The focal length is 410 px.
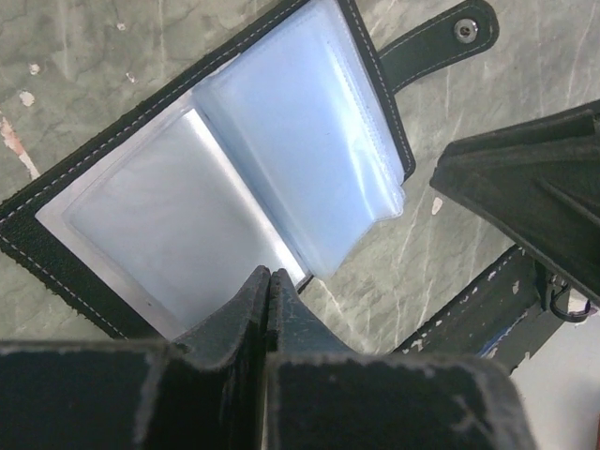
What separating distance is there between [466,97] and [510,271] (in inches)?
5.80

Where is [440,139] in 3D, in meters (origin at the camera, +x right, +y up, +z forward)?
(0.077, 0.048, 0.226)

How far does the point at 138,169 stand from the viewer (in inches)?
5.16

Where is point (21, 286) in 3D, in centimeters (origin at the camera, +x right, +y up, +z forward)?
(-8.9, -2.0, 12.6)

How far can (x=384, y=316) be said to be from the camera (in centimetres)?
23.5

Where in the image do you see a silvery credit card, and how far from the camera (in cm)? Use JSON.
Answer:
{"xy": [155, 216], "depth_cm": 13.8}

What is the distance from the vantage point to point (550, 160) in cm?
13.7

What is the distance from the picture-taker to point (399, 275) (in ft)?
0.769

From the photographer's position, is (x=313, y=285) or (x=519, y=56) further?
(x=519, y=56)

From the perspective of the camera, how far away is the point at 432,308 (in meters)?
0.262

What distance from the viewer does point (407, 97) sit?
204 mm

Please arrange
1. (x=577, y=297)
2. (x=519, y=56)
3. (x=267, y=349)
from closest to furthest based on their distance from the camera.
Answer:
(x=267, y=349) → (x=519, y=56) → (x=577, y=297)

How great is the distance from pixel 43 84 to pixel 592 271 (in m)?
0.194

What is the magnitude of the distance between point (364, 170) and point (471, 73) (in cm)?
10.3

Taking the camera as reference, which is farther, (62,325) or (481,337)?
(481,337)

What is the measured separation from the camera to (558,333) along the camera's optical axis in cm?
38.9

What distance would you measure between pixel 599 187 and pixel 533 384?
0.322 metres

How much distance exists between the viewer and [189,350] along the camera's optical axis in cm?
7.4
